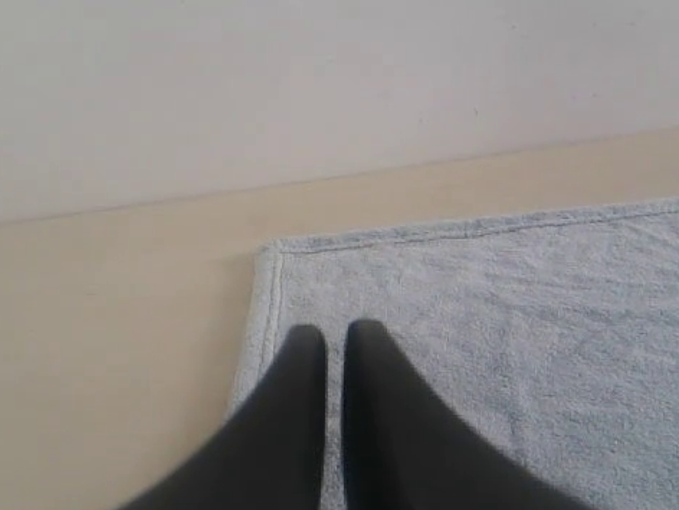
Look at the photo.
How far from the camera would you say the point at 614,320 is, in centimeters?
44.5 centimeters

How far does the camera sit from the point at 357,149, in centimeters?
67.9 centimeters

Tell me the distance from the camera to the point at 410,479. (Unit: centimeters)
7.1 centimeters

Going by depth from the camera, is the point at 427,327 the nearer one relative to the point at 88,206?
yes

Looking at this photo, what's the depth of the point at 251,140, in centimeters?
66.7 centimeters

What's the z-distance of the point at 181,252 from the camera, in centimeters?
60.1 centimeters

